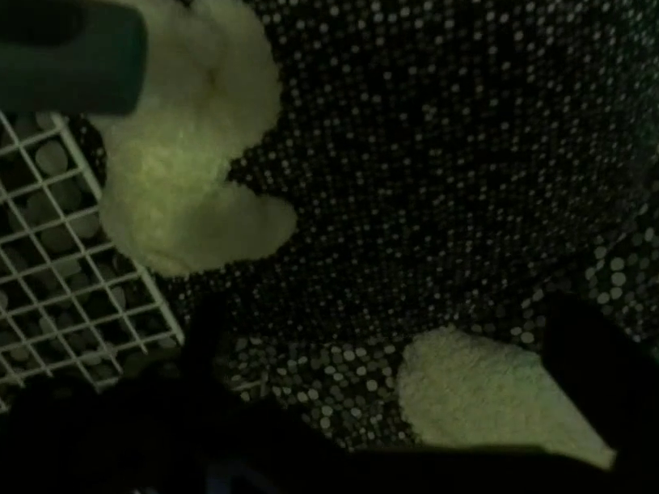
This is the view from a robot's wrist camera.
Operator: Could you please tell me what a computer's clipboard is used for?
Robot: It temporarily holds text, images or files that you have copied or cut so you can paste them elsewhere.
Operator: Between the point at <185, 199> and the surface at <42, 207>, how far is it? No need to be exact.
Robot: 111 millimetres
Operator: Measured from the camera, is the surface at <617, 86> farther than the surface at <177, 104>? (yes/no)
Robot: yes
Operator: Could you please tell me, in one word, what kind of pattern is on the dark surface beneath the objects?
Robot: Dots
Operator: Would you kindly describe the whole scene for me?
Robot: This is a dimly lit view of a dark surface covered in pale dots, with a greenish tint over everything. A pale, fluffy-looking object lies at the upper left near a white wire grid, and another pale, textured object is at the lower right. Dark shapes along the bottom edge are probably parts of the gripper, and a dark teal object pokes in at the top left.
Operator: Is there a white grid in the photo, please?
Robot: Yes, there is.
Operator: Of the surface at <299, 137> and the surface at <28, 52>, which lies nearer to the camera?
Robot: the surface at <28, 52>
